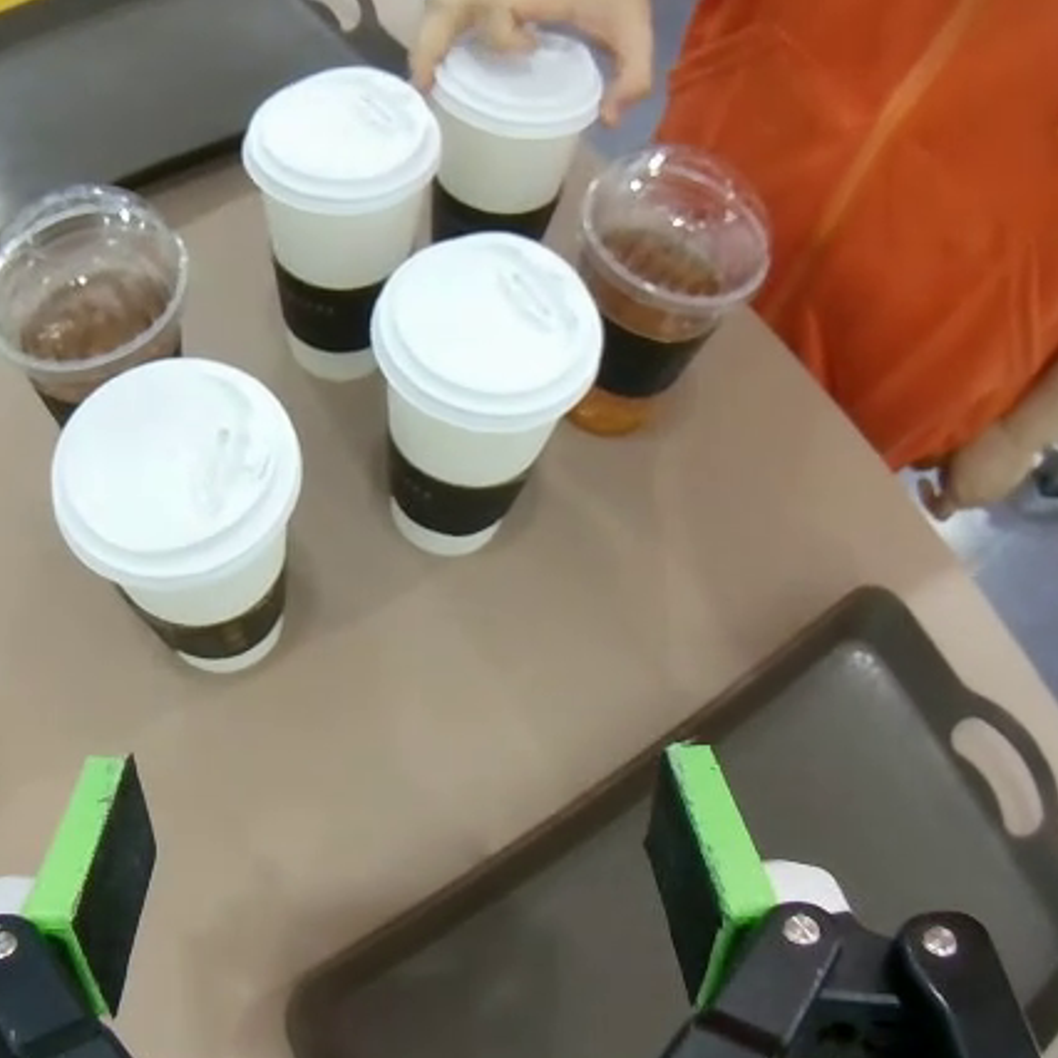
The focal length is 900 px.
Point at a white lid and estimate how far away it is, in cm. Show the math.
Pixel: (488, 321)
Edge pixels: (373, 331), (602, 331)
Size in pixels = 602 - 373 = 229 px
Real size ≈ 8.8 cm
Depth = focal length · real size / size in pixels = 900 · 8.8 / 229 = 34.6 cm
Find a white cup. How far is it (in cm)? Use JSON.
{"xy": [343, 147], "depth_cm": 37.7}
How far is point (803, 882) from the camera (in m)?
0.102
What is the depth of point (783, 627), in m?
0.470
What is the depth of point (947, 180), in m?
0.457
